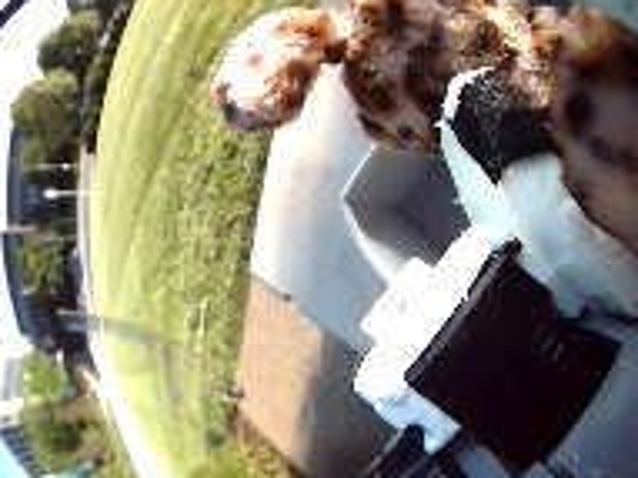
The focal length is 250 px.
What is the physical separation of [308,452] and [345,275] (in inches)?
61.44

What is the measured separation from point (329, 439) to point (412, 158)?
5.045 feet

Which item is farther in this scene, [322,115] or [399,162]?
[322,115]

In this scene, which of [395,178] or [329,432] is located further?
[329,432]

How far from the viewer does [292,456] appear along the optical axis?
1389 millimetres

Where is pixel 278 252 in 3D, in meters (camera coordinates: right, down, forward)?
(-0.085, 0.028, 0.535)

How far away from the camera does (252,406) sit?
1.617 meters

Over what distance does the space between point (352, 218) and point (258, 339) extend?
1.483 metres

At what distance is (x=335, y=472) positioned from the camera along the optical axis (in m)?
1.181

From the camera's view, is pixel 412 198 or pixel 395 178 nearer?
pixel 395 178

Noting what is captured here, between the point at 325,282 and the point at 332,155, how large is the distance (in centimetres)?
22.8

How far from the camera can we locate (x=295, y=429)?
4.423ft

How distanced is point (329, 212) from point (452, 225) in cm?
21.2

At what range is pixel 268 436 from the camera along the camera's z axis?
60.01 inches

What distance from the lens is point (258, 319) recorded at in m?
1.488

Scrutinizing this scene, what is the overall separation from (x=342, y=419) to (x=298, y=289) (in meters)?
1.053

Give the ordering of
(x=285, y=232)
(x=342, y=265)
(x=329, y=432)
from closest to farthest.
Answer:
(x=342, y=265) < (x=285, y=232) < (x=329, y=432)

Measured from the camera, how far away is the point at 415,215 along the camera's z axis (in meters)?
0.333

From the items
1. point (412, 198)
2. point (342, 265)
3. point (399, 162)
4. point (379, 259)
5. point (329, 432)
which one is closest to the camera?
point (379, 259)

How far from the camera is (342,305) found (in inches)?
17.45

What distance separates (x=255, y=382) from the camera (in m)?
1.566

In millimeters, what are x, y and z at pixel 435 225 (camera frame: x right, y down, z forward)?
(153, -19, 318)

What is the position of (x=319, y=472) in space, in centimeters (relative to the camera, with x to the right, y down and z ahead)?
(0.4, 152.2, 125.9)
